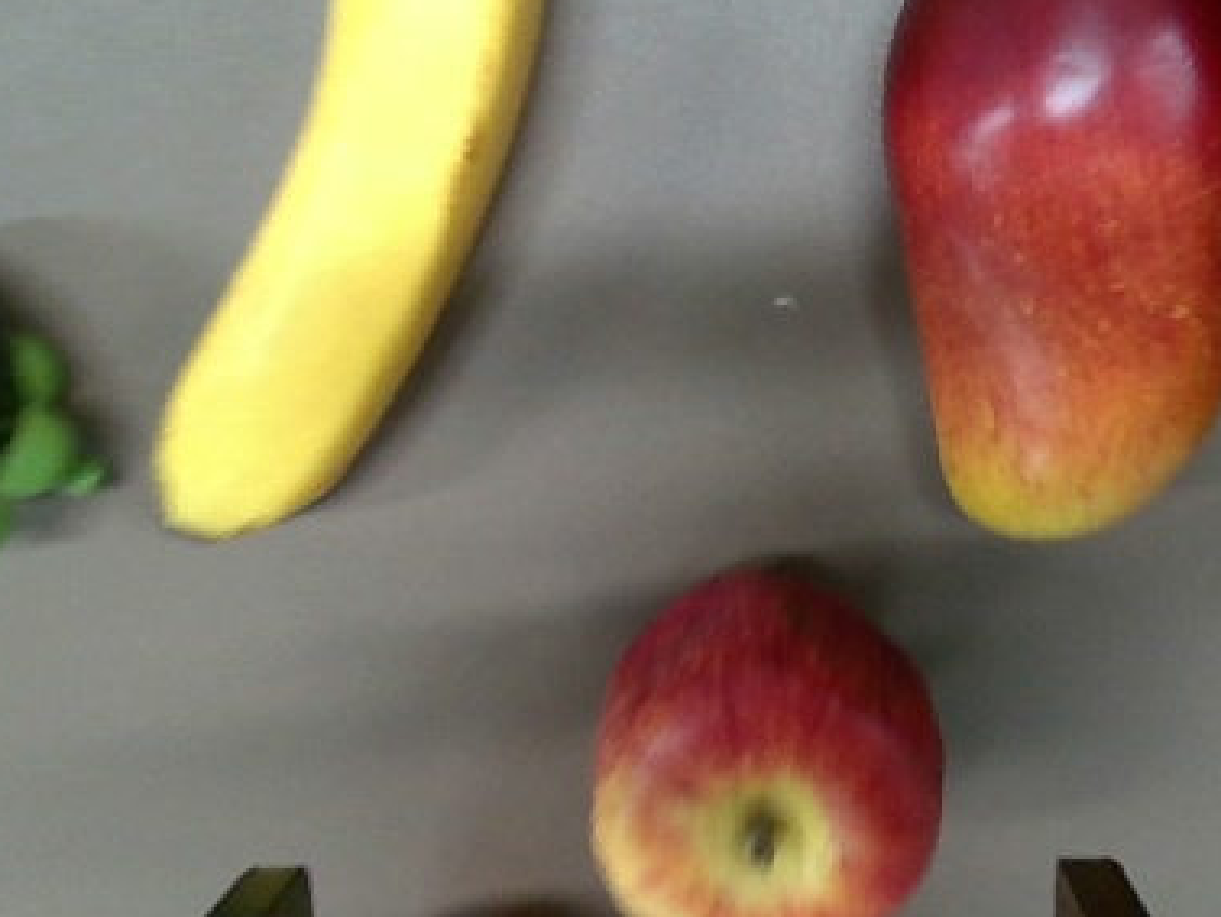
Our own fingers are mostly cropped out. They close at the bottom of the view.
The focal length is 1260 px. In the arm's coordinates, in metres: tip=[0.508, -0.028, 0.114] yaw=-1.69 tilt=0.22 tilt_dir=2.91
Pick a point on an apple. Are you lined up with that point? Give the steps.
Apple: pixel (769, 766)
Where the gripper would land: (725, 621)
Offset right in the picture ≈ 0.008 m
Offset up in the picture ≈ -0.019 m
Picture right, in the arm's axes = (cos(yaw), sin(yaw)) = (cos(-1.69), sin(-1.69)) = (-0.119, -0.993)
Picture up, in the arm's axes = (-sin(yaw), cos(yaw)) = (0.993, -0.119)
Move = offset right * picture right + offset up * picture up = 0.008 * (-0.119, -0.993) + (-0.019) * (0.993, -0.119) = (-0.020, -0.006) m
New position = tip + move = (0.508, -0.028) + (-0.020, -0.006) = (0.488, -0.034) m
Distance to move = sqrt((-0.020)^2 + (-0.006)^2) = 0.021 m
Lined up (within 0.02 m)? 0.021 >= 0.02, so no
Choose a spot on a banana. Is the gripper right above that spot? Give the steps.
Banana: pixel (374, 46)
Where the gripper would land: (725, 621)
Offset right in the picture ≈ -0.056 m
Offset up in the picture ≈ 0.106 m
Picture right, in the arm's axes = (cos(yaw), sin(yaw)) = (cos(-1.69), sin(-1.69)) = (-0.119, -0.993)
Picture up, in the arm's axes = (-sin(yaw), cos(yaw)) = (0.993, -0.119)
Move = offset right * picture right + offset up * picture up = -0.056 * (-0.119, -0.993) + 0.106 * (0.993, -0.119) = (0.112, 0.043) m
New position = tip + move = (0.508, -0.028) + (0.112, 0.043) = (0.620, 0.015) m
Distance to move = sqrt(0.112^2 + 0.043^2) = 0.120 m
Lined up (within 0.02 m)? 0.120 >= 0.02, so no
